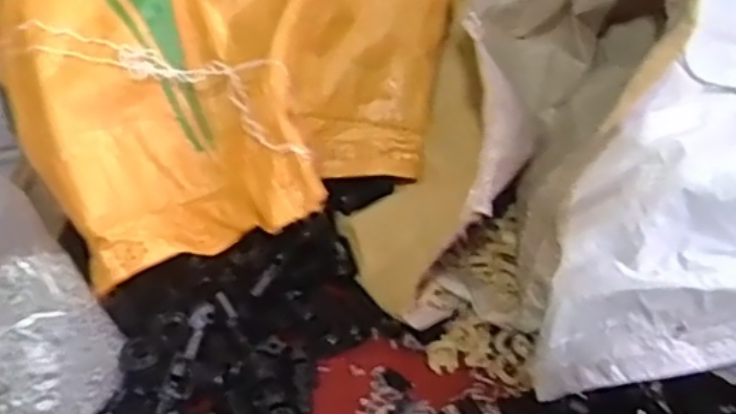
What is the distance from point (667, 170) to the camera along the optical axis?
0.590 metres

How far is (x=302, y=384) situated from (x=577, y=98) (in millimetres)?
309

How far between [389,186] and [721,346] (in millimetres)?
294

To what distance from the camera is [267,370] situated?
0.612 metres

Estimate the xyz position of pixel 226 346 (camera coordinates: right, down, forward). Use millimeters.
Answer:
(-107, 104, 638)

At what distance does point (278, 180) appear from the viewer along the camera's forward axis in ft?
2.012

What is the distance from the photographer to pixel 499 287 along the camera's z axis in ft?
2.194

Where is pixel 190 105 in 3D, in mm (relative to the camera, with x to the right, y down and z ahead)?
(-141, -81, 659)

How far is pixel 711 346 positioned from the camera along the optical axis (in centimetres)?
57.3

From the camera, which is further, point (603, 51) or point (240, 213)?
point (603, 51)

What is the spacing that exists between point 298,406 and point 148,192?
19.5 cm

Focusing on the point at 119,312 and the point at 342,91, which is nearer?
the point at 119,312

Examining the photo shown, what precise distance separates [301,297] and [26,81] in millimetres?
264

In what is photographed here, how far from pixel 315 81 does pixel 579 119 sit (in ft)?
0.704

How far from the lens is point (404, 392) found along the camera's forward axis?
0.642m

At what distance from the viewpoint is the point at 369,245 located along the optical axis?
662 millimetres

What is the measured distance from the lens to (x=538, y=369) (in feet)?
1.969

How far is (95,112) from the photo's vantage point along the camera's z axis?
2.021 ft

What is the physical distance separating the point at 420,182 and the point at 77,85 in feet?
0.932

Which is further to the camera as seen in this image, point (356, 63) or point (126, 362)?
point (356, 63)

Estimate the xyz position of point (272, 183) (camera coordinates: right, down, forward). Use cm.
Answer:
(-7.0, -1.8, 61.5)
